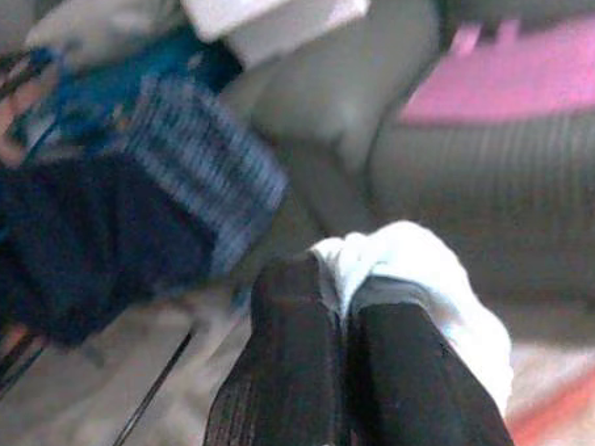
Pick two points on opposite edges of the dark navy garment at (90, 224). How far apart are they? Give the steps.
Physical size ~ 30.5 cm
Opposite edges: (7, 313), (142, 170)
Size in the image = sqrt((142 - 7)**2 + (313 - 170)**2) = 197 px
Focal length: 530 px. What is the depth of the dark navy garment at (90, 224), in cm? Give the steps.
Distance = focal length * physical size / size in the image = 530 * 30.5 / 197 = 82.1 cm
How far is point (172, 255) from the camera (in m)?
0.85
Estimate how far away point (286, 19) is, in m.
1.09
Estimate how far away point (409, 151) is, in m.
0.89
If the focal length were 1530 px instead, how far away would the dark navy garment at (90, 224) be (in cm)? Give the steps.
Distance = focal length * physical size / size in the image = 1530 * 30.5 / 197 = 236.9 cm
